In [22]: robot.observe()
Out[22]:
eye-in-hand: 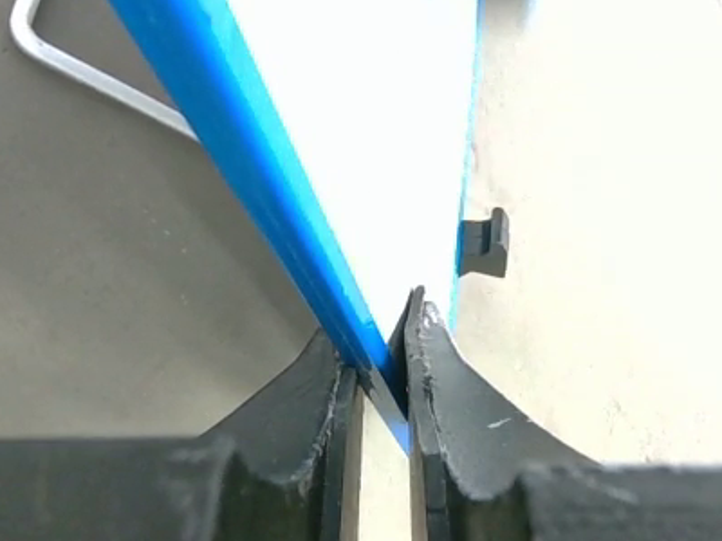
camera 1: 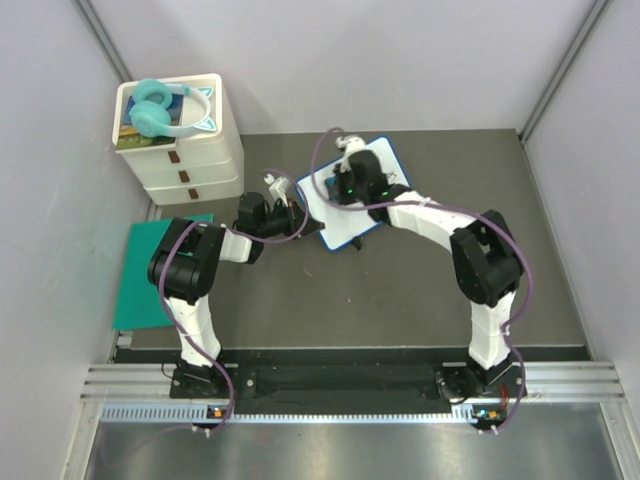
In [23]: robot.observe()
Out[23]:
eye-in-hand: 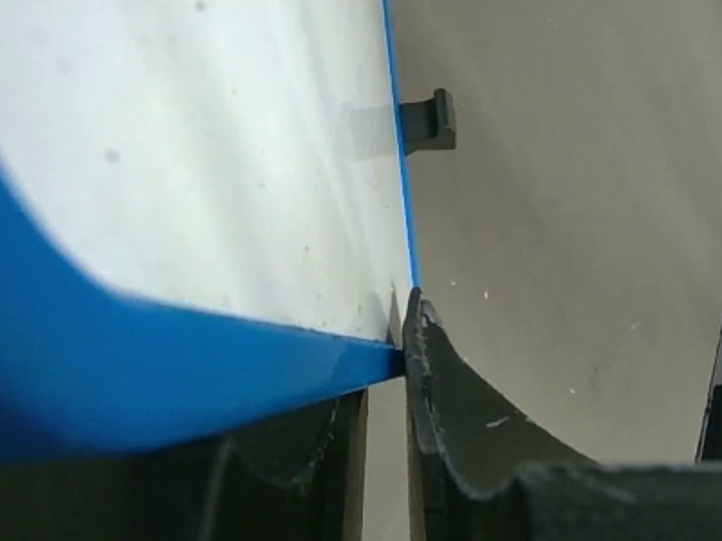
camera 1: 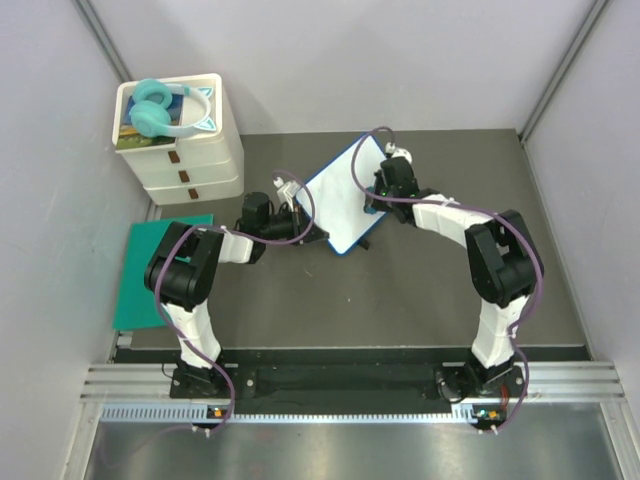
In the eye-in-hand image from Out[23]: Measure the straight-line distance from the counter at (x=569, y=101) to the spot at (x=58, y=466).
36.5 centimeters
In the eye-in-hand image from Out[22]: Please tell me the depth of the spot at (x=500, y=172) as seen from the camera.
30.6 centimeters
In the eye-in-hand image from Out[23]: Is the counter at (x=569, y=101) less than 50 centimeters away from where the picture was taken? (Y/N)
Y
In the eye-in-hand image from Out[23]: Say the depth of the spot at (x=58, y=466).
3.6 centimeters
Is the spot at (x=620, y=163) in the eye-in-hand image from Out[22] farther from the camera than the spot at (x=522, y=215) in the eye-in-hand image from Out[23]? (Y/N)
Y
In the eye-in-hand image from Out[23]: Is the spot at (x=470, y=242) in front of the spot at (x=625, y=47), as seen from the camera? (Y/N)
Y
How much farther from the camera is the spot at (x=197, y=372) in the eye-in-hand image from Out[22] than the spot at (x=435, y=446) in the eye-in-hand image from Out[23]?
10.2 centimeters
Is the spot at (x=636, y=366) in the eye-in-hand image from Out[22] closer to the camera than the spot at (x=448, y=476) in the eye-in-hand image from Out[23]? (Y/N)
N
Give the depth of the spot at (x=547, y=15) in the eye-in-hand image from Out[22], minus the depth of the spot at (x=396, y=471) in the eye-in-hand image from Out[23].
13.5 centimeters
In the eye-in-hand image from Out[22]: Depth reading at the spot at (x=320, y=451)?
8.0 centimeters
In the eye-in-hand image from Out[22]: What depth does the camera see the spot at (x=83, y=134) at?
17.6 centimeters
